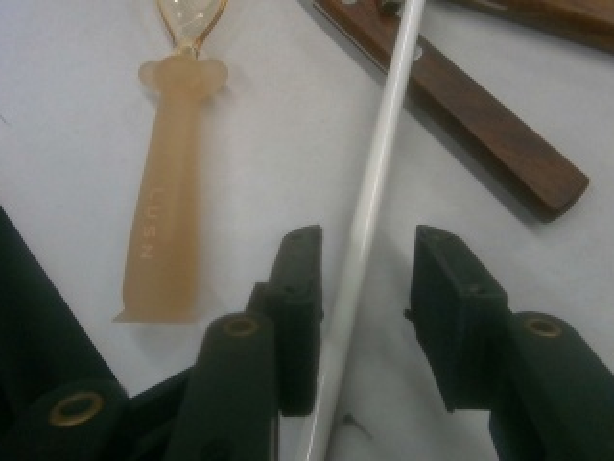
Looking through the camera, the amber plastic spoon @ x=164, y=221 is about 11.2 cm away.
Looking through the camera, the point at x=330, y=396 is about 11.3 cm away.
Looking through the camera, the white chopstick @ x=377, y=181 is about 11.8 cm away.
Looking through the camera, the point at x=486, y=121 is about 11.3 cm away.
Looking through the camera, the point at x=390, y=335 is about 11.6 cm away.
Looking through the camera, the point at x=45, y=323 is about 12.9 cm away.
